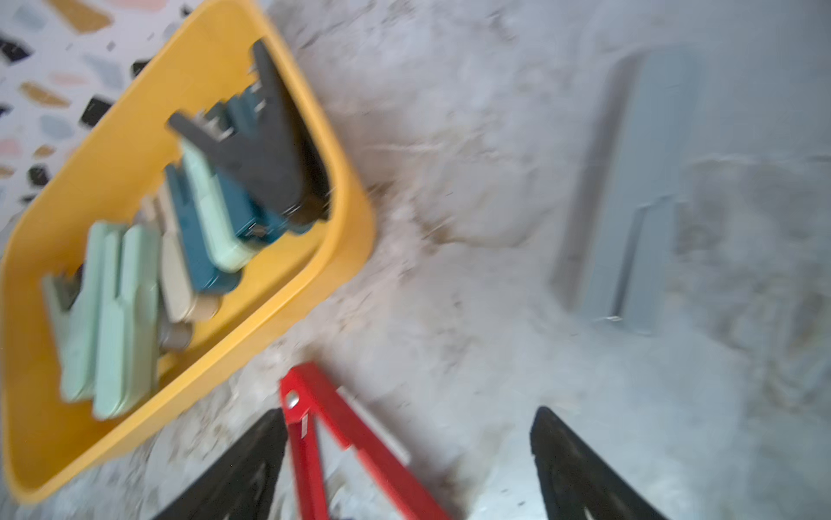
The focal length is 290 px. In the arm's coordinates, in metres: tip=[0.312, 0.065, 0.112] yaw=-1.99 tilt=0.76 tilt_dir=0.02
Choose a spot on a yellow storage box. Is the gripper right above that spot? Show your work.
Yellow storage box: at (119, 167)
Where the gripper would land: (470, 376)
Error right in the picture ≈ -0.332 m
Error up in the picture ≈ 0.170 m
Picture right, in the arm's axes = (cos(yaw), sin(yaw)) = (cos(-1.99), sin(-1.99)) = (-0.407, -0.913)
Picture up, in the arm's axes = (-sin(yaw), cos(yaw)) = (0.913, -0.407)
Move = error right × picture right + error up × picture up = -0.332 × (-0.407, -0.913) + 0.170 × (0.913, -0.407) = (0.290, 0.234) m
Target = tip + move = (0.312, 0.065) + (0.290, 0.234) = (0.602, 0.299) m
Length of the move = √(0.290² + 0.234²) = 0.373 m
Lined up (within 0.02 m)? 0.373 ≥ 0.02, so no
